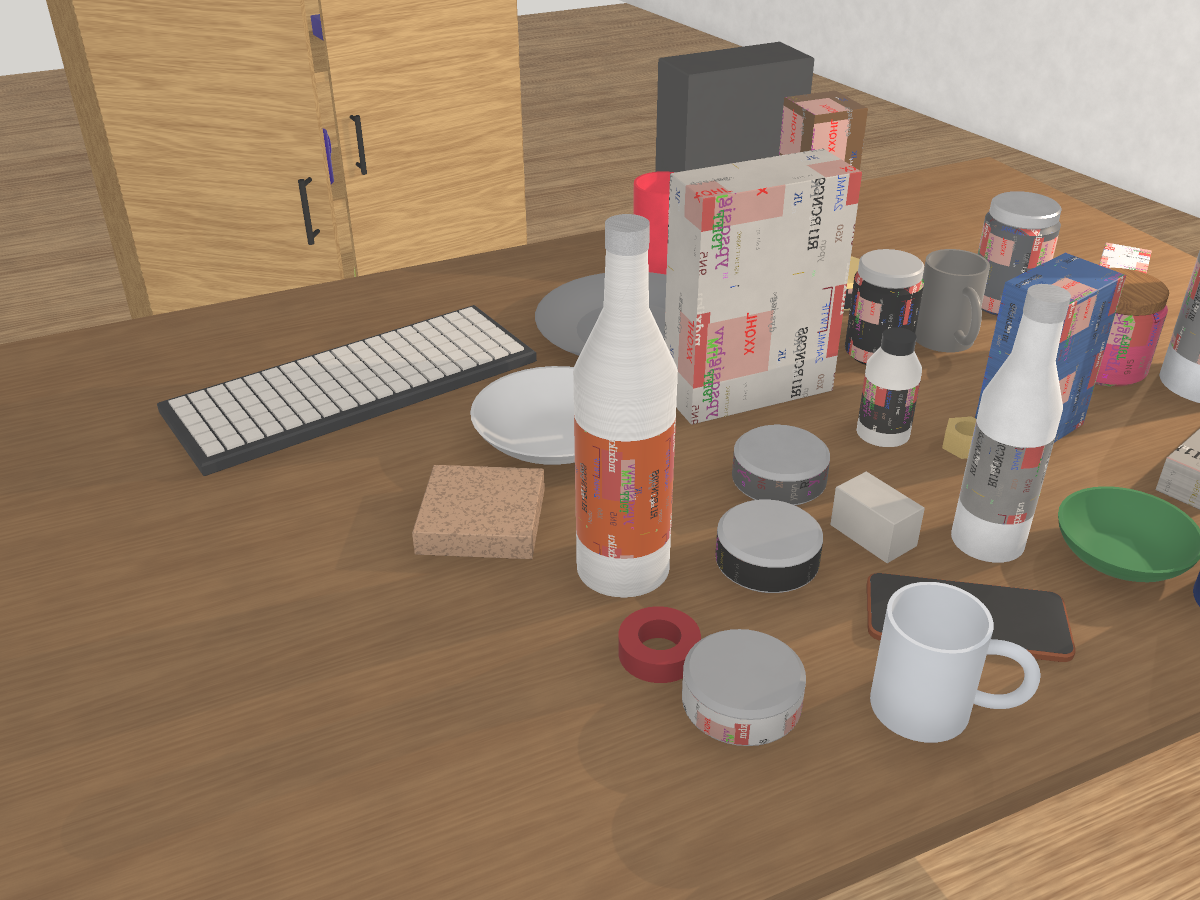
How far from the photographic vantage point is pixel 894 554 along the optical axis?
932 millimetres

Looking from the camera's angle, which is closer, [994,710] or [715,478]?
[994,710]

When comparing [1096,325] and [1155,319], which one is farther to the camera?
[1155,319]

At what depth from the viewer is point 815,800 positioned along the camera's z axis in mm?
739

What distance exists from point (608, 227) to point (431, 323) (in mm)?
520

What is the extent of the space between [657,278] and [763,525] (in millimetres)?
482

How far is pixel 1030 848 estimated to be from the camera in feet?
5.27

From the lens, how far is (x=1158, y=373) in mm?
1178

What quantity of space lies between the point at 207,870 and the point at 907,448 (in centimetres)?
69.7

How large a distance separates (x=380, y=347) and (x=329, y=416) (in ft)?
0.43

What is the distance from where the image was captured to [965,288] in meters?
1.17

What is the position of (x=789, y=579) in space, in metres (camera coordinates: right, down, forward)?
(0.149, 0.102, 0.891)

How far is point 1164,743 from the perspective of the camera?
31.75 inches

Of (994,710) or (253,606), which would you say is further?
(253,606)

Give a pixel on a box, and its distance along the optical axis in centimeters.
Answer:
[877,516], 92.0 centimeters

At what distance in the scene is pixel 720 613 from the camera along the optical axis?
88.4cm

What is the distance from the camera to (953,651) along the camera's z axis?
73.1cm

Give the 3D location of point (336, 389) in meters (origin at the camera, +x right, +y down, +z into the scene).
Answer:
(-0.262, -0.060, 1.127)
